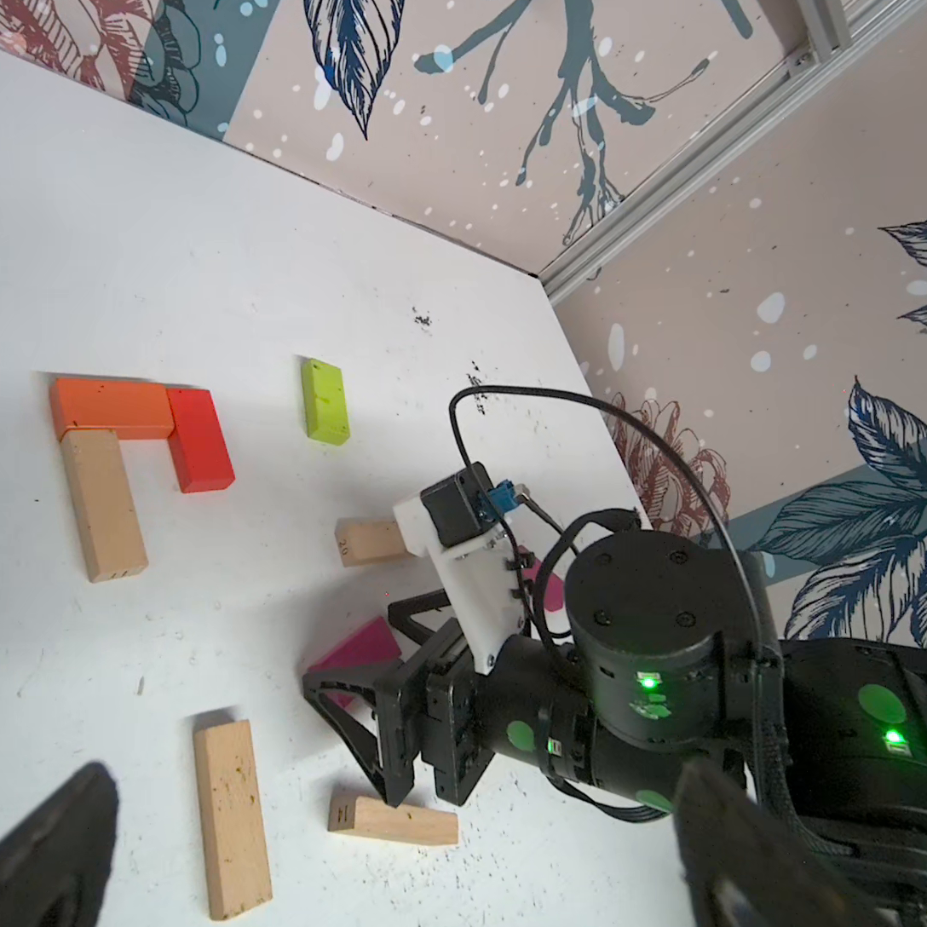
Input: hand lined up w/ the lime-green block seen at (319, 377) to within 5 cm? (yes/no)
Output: no
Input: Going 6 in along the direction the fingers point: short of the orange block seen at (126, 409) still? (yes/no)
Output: yes
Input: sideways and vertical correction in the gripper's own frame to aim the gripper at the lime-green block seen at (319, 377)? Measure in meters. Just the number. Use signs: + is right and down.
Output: -0.056, 0.059
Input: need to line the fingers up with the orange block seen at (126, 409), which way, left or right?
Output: left
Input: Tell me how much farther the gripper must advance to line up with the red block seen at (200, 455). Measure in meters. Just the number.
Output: 0.247
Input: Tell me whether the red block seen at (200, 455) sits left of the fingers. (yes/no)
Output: yes
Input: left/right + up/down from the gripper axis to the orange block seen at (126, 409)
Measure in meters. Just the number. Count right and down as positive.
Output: -0.151, 0.036
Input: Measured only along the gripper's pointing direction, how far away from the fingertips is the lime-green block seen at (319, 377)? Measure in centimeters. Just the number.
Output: 36.1
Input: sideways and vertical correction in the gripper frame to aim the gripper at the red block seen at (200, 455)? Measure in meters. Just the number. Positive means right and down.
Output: -0.115, 0.066
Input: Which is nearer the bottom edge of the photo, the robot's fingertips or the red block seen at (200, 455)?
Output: the robot's fingertips
